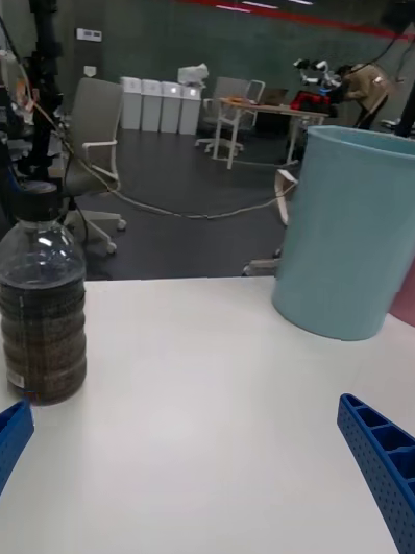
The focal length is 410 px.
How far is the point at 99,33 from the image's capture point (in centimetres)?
569.2

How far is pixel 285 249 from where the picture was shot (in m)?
0.527

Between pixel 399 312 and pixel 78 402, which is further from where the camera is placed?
pixel 399 312

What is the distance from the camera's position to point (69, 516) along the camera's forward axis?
0.254 meters

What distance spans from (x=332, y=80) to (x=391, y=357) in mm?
5902

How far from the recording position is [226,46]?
6.568 metres

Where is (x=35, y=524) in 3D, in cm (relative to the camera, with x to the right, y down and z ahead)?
(-10.9, 15.8, 24.7)

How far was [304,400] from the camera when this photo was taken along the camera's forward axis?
39.2 cm

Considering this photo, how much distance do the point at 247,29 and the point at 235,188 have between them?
12.355ft

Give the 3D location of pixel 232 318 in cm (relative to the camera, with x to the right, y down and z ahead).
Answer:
(3.0, 5.3, 51.5)

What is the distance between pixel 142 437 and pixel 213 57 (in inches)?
283.29

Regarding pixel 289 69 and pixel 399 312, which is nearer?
pixel 399 312

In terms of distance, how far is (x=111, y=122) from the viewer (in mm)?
2353

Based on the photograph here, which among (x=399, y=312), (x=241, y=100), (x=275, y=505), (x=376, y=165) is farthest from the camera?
(x=241, y=100)

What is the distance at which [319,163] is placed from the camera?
44.4 cm

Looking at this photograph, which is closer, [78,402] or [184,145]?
[78,402]

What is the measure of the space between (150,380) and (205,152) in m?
5.570

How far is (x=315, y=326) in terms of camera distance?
1.655 feet

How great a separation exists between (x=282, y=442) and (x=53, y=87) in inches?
27.14

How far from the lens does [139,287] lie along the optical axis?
549 mm

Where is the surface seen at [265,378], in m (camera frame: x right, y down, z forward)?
(0.059, 0.103, 0.415)

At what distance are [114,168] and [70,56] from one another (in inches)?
170.33

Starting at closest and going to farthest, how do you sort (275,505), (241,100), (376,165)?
(275,505), (376,165), (241,100)
